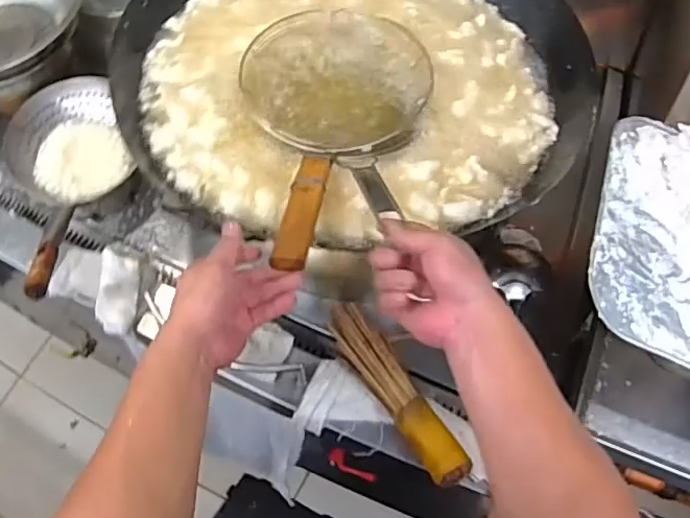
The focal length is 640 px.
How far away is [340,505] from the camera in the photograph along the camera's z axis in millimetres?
1485

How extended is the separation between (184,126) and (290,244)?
0.29 m

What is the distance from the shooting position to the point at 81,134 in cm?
102.0

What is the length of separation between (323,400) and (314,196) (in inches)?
11.23

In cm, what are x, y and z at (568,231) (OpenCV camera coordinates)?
(38.7, -4.2, 105.9)

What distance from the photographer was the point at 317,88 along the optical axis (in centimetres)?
86.3

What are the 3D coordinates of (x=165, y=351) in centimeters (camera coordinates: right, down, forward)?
(-13.6, 7.2, 47.6)

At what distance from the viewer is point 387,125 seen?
2.775ft

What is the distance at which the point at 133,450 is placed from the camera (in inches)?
16.22

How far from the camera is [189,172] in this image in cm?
76.6

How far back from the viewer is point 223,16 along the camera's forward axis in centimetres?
92.9

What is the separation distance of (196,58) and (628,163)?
2.036 feet

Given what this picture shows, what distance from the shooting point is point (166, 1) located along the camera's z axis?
0.92 metres

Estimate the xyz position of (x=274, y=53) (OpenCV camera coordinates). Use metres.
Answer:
(-0.098, -0.296, 0.891)

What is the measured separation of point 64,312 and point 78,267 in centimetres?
33.7

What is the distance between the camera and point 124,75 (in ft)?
2.68
